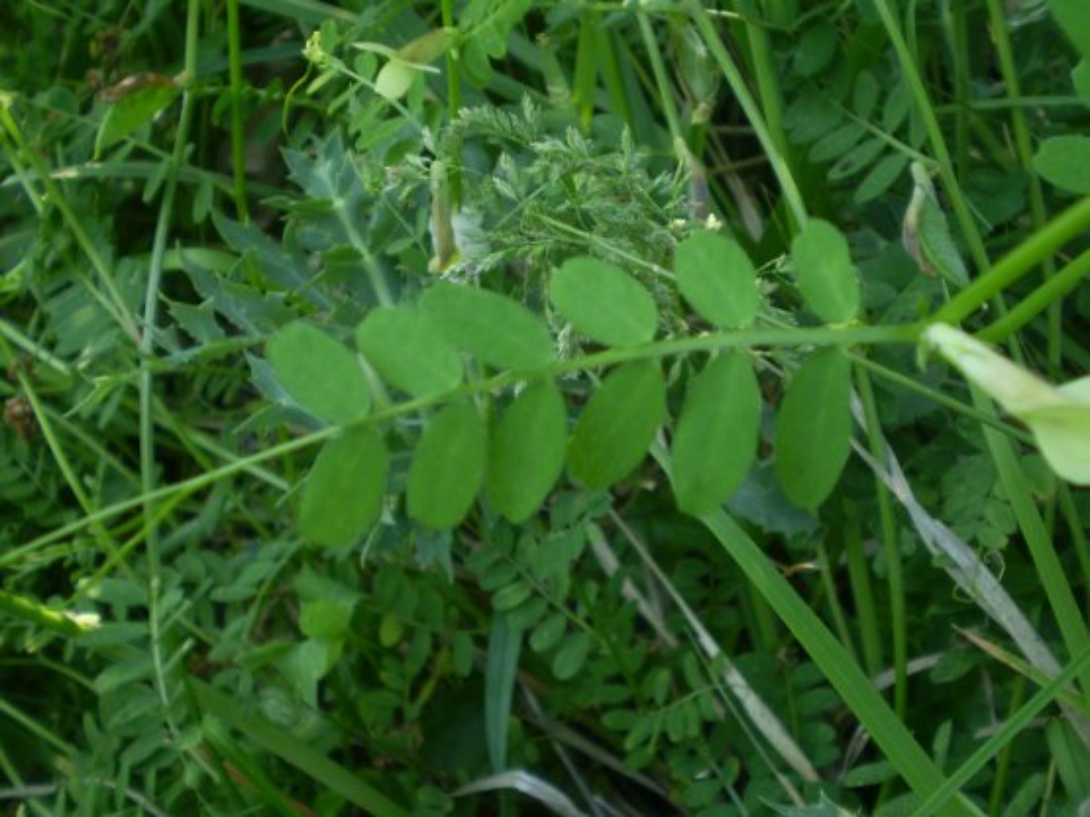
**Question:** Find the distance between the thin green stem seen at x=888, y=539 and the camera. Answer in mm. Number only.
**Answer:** 307

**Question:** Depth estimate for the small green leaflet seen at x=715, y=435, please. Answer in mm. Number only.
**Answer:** 225

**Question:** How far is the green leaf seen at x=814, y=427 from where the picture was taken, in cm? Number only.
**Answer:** 22.5

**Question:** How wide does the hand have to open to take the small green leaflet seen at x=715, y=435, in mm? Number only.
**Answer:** 7

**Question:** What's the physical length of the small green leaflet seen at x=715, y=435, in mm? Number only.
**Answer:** 16

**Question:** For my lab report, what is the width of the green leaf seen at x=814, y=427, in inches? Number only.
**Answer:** 0.3

